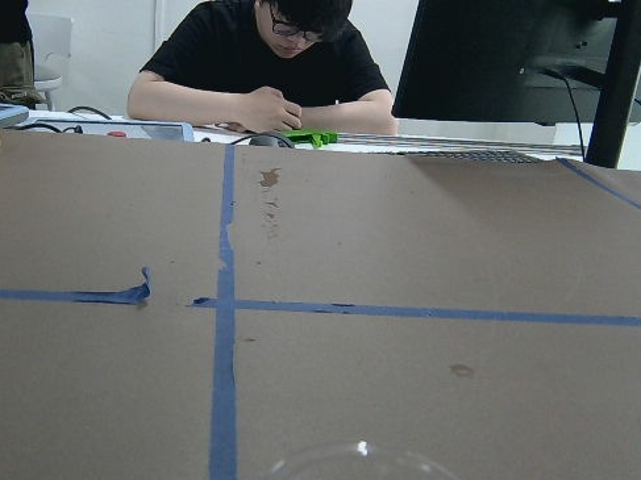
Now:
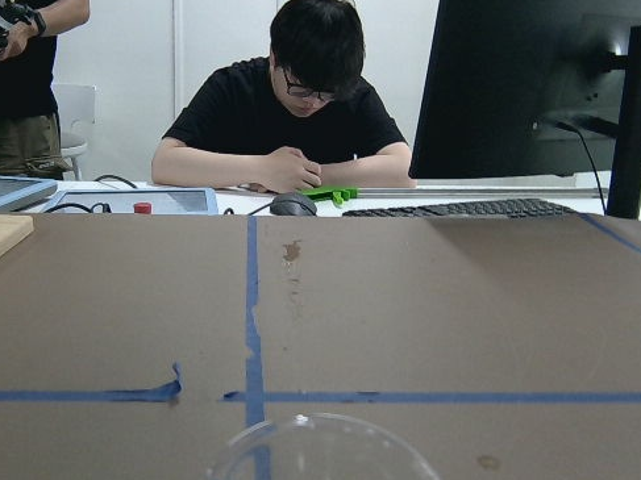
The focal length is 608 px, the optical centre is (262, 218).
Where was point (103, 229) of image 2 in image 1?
[73, 147]
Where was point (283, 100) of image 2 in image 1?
[267, 39]
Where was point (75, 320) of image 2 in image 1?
[41, 227]
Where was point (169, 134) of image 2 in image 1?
[147, 68]
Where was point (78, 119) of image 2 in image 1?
[53, 52]
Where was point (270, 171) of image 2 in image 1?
[250, 111]
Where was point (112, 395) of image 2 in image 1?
[77, 296]
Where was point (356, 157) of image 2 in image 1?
[337, 102]
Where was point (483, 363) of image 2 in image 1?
[459, 285]
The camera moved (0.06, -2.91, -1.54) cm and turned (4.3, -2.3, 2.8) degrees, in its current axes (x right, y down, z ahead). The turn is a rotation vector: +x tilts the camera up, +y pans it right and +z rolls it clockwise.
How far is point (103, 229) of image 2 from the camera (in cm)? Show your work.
Same point in image 1: (73, 147)
Lens distortion: small
Without the rotation = (73, 147) rotated by (-4.3, 2.3, -2.8) degrees = (98, 202)
Disparity in y = 202 − 229 = -27 px
Pixels from centre = 202 − 218 = -16 px
Depth = (focal length × move down − pixels from centre × move ahead) ÷ disparity = (608 × (-2.91) − (-16) × (-1.54)) ÷ (-27) = (-1769.28 − 24.64) ÷ (-27) = -1793.92 ÷ (-27) = 66.4 cm
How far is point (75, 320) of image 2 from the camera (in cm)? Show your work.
Same point in image 1: (41, 227)
Lens distortion: small
Without the rotation = (41, 227) rotated by (-4.3, 2.3, -2.8) degrees = (69, 282)
Disparity in y = 282 − 320 = -38 px
Pixels from centre = 282 − 218 = 64 px
Depth = (focal length × move down − pixels from centre × move ahead) ÷ disparity = (608 × (-2.91) − 64 × (-1.54)) ÷ (-38) = (-1769.28 − (-98.56)) ÷ (-38) = -1670.72 ÷ (-38) = 44.0 cm
